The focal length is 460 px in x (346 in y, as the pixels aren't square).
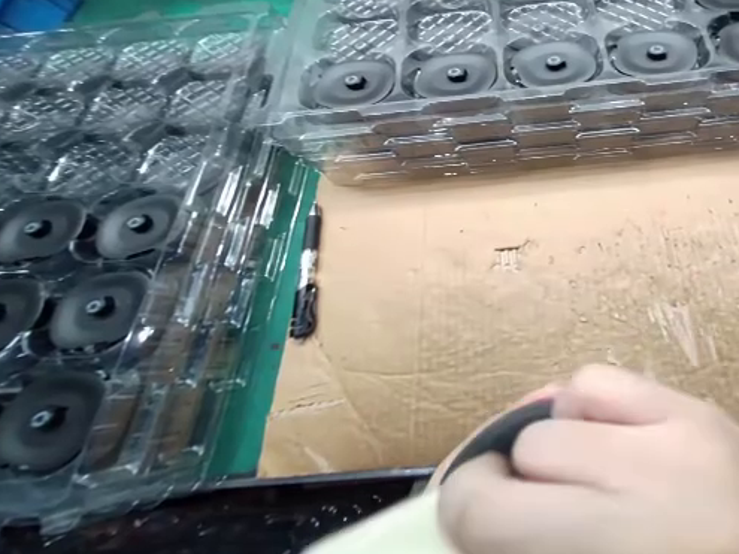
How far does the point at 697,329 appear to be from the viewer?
0.286 meters

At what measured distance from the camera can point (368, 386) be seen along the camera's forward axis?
38.2 cm

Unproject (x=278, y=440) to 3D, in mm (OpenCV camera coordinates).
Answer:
(-48, 136, 399)

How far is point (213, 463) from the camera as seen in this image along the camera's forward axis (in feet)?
1.315

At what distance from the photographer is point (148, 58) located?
1.626 feet

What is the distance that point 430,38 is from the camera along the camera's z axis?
0.344 metres

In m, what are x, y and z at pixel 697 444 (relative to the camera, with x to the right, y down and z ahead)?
(0.075, 0.055, 0.106)

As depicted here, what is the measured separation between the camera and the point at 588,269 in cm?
32.7

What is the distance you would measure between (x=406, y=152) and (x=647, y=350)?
266mm

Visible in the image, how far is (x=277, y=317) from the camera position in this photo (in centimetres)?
43.6

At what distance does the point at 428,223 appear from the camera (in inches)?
15.68

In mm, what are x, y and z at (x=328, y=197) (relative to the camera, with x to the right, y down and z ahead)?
(-36, -93, 446)

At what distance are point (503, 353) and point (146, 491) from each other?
207 mm

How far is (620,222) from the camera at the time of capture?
1.057 ft

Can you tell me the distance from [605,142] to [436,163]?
142 millimetres
